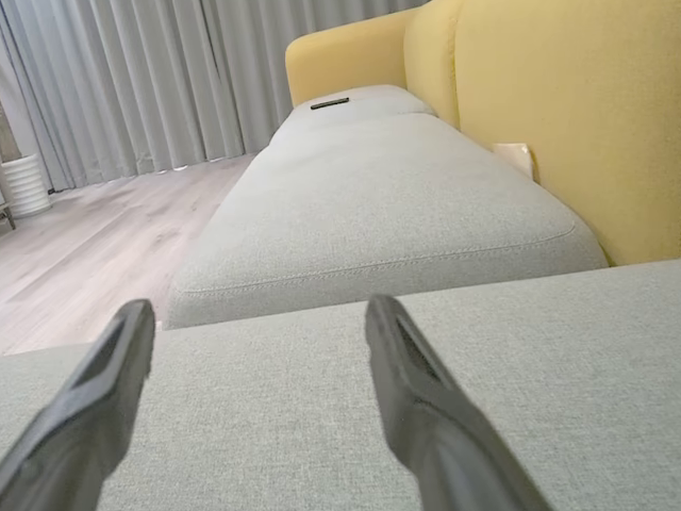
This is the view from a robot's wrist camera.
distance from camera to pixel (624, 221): 65.8cm
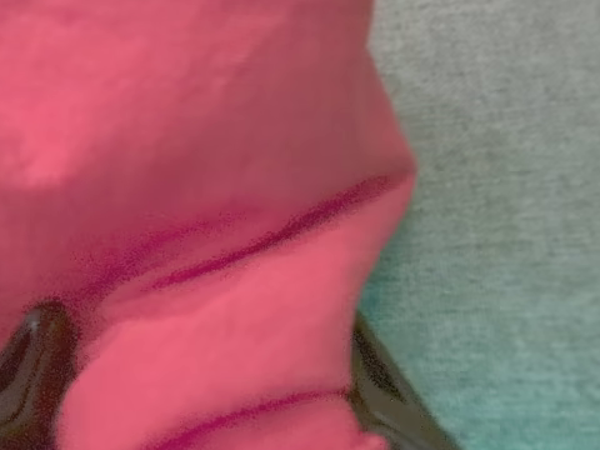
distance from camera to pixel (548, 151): 11.3cm
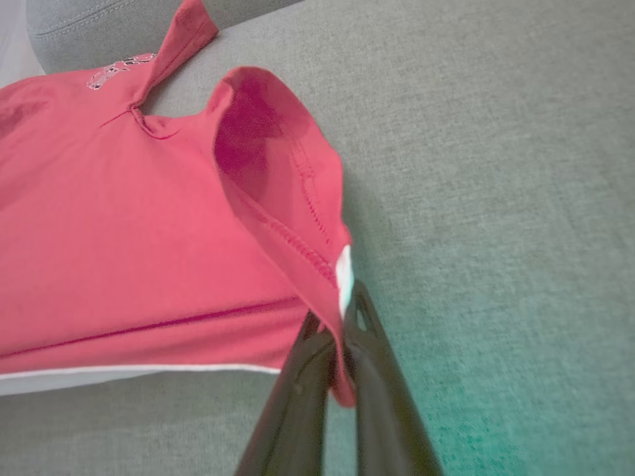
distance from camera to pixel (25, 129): 23.5cm
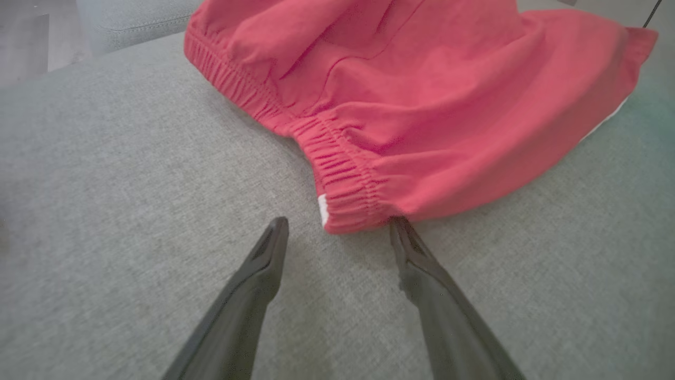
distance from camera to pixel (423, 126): 12.0cm
